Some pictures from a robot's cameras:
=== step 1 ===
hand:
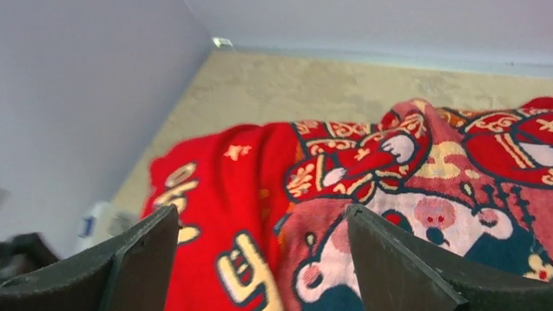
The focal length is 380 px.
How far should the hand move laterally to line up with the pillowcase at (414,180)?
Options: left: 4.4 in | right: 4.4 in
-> right: 4.4 in
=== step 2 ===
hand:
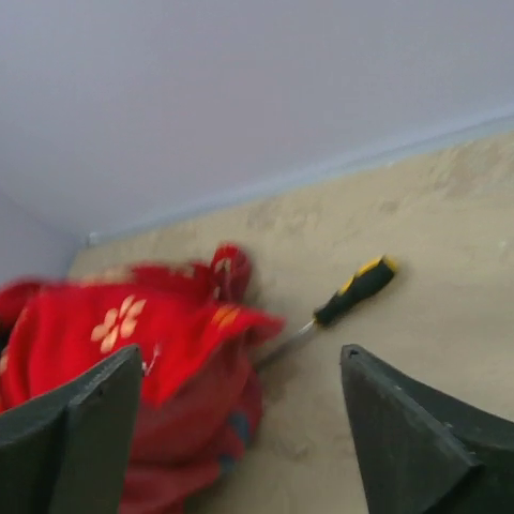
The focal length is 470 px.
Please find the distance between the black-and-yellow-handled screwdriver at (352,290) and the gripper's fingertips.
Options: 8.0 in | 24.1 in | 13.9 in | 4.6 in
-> 13.9 in
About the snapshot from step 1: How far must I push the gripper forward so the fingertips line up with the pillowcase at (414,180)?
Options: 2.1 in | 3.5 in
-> 3.5 in
